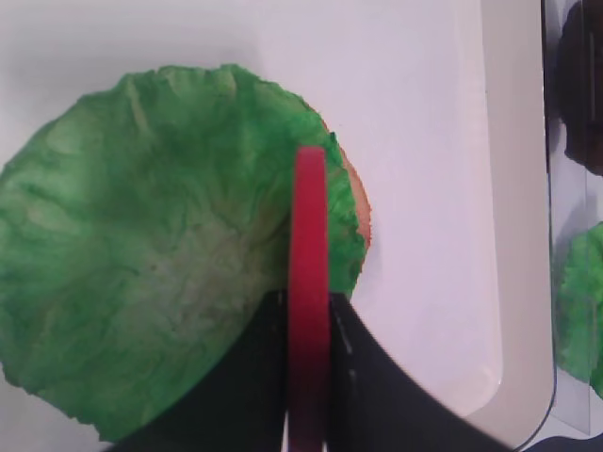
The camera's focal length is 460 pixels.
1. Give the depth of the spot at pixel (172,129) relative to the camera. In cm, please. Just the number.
13.6
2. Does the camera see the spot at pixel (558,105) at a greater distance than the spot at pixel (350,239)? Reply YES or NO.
YES
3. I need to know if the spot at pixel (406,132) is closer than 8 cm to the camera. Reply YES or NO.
NO
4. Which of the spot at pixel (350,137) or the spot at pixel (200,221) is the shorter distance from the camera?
spot at pixel (200,221)
